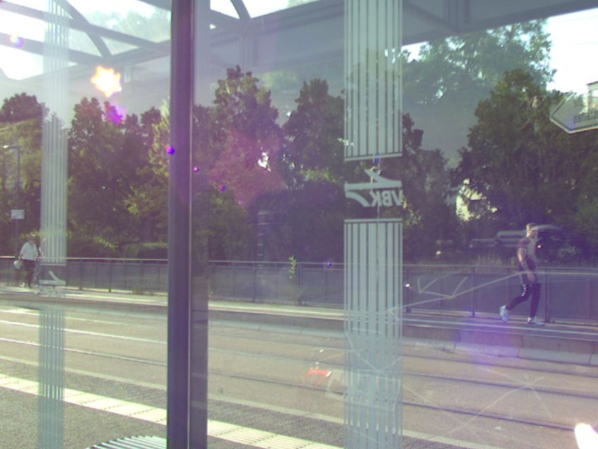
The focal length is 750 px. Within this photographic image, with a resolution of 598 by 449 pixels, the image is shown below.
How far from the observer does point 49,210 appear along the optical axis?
2641 millimetres

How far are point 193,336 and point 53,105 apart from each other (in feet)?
35.7

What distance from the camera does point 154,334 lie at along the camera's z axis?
524 inches

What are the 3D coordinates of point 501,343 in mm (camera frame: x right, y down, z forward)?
(2935, 1683, 11013)

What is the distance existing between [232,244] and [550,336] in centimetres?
1923

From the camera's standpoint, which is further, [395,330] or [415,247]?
[415,247]

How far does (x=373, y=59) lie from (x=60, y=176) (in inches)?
54.0

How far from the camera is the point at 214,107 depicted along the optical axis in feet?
7.25

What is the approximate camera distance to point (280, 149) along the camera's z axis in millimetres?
2013

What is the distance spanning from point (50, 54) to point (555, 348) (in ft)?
30.8

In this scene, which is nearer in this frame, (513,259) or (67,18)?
(67,18)

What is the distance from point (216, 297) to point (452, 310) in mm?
6422

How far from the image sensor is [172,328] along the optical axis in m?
14.8

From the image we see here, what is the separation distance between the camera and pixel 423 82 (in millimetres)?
1735

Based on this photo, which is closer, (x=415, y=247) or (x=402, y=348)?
(x=402, y=348)

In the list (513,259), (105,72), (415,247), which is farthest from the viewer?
(415,247)

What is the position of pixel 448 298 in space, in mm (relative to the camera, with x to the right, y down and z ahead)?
(2914, 1414, 14708)

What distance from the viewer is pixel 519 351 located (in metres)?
10.8

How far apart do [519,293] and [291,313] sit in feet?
13.8

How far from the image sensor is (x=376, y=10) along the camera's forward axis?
1820 millimetres

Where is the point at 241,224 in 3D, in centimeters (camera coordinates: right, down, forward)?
(-224, -2, 2826)

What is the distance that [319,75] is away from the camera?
5.93ft

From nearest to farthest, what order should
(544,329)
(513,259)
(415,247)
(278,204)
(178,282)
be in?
(278,204), (544,329), (513,259), (178,282), (415,247)
